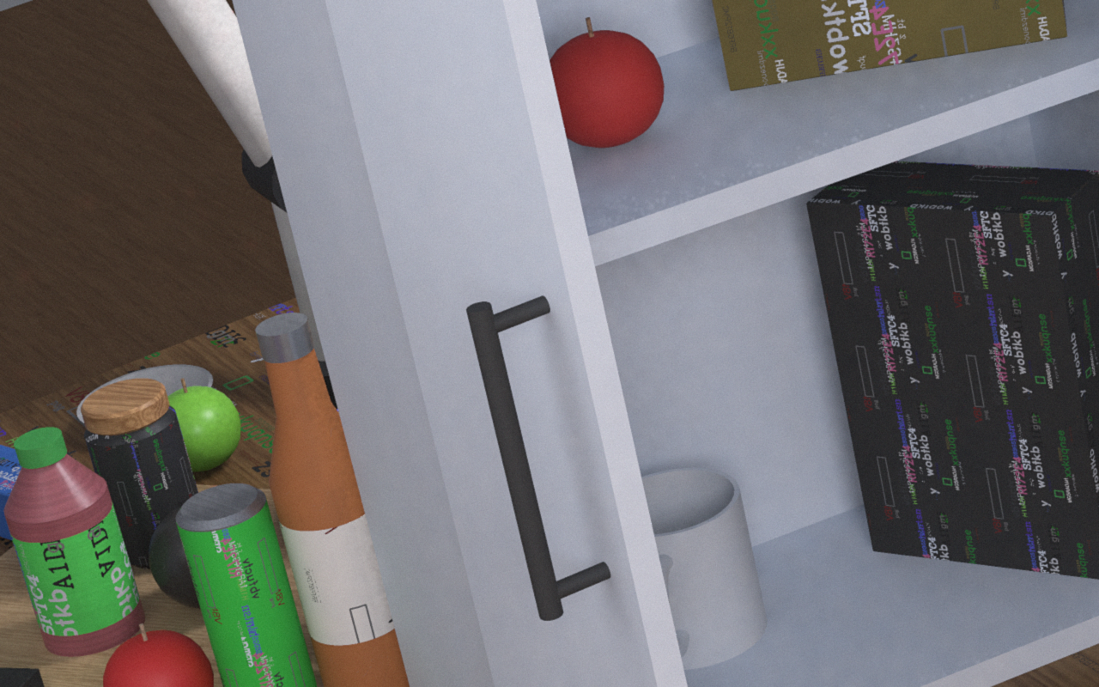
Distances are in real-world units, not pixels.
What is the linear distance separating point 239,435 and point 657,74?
642mm

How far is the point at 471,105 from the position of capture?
143.1 cm

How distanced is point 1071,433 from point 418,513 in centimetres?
36.3

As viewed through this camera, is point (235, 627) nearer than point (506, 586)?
No

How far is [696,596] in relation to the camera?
1.86 metres

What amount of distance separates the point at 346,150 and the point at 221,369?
0.83 meters

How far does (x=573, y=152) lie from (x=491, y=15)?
0.40 m

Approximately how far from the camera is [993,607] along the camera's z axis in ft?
6.13

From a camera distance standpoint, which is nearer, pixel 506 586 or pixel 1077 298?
pixel 506 586

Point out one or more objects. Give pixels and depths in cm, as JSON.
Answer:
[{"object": "mug", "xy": [706, 563], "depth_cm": 185.3}]

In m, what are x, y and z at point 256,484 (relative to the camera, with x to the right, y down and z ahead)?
(-0.197, 0.095, 2.262)

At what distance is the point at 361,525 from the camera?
1.91m

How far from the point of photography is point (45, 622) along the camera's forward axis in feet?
6.82

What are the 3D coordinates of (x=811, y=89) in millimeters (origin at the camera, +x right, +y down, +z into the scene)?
(139, -134, 1775)

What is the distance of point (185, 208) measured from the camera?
5.43 m

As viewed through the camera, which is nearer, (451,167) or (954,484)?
(451,167)

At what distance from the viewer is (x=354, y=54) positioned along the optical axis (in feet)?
5.09

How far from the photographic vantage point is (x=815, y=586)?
193.4cm
